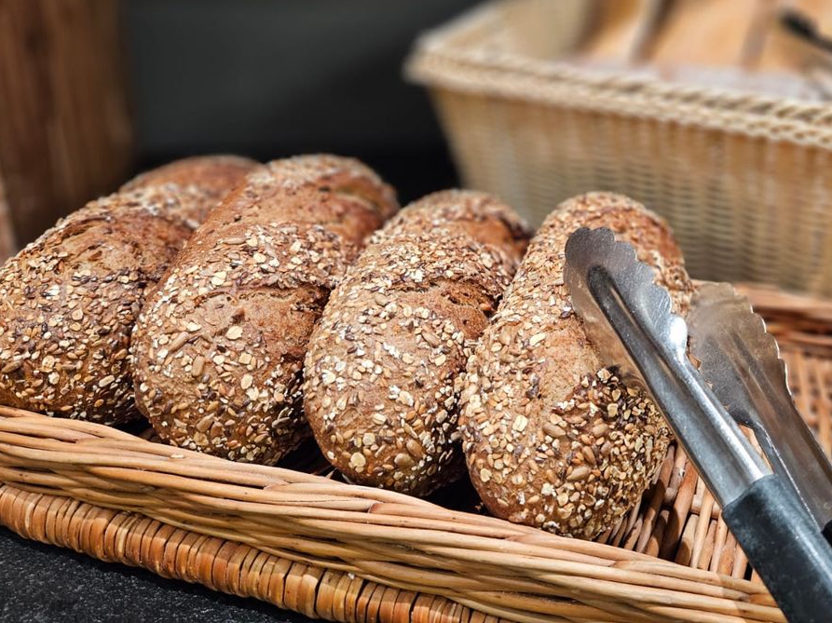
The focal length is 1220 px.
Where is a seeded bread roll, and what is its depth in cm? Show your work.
Position in the image: (565, 388)
Edge pixels: (540, 526), (595, 193)
Size in pixels = sqrt((595 - 540)^2 + (526 - 193)^2) = 338 px
Real size ≈ 15.8 cm
Distance = focal length * real size / size in pixels = 1220 * 15.8 / 338 = 57.0 cm
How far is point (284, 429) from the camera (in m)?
0.616
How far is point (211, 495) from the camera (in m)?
0.567
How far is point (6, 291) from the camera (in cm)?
63.7
